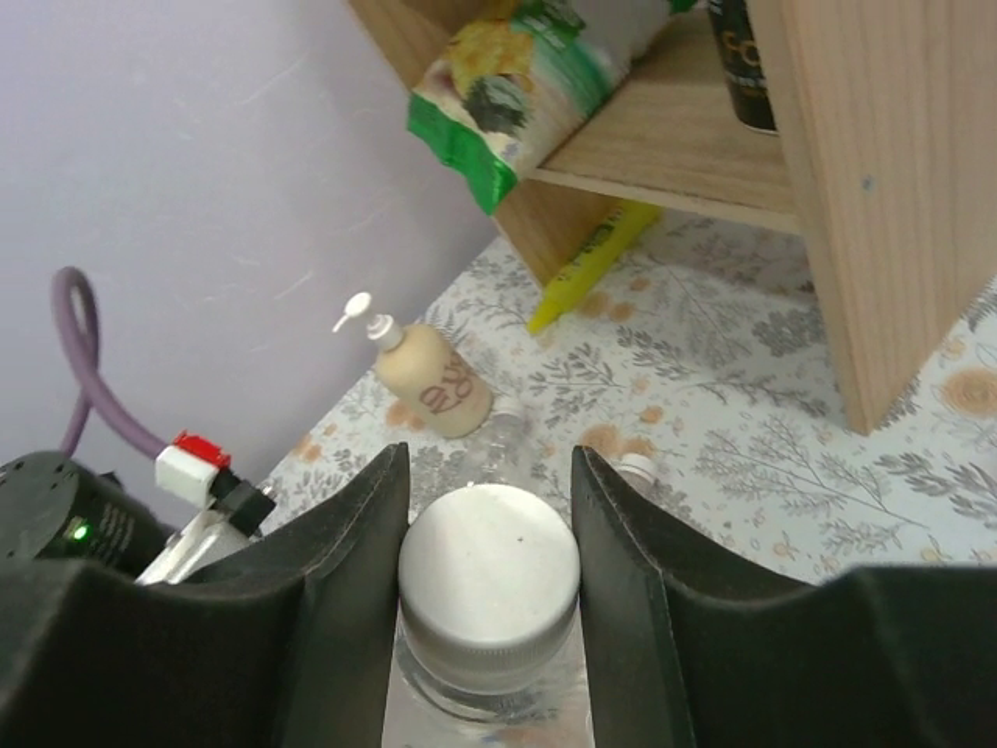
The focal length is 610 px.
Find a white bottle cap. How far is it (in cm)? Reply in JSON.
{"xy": [489, 569], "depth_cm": 12.1}
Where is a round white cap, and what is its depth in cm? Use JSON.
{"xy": [642, 466], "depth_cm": 48.1}
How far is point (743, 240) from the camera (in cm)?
62.5
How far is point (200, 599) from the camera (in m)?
0.04
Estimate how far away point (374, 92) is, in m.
0.74
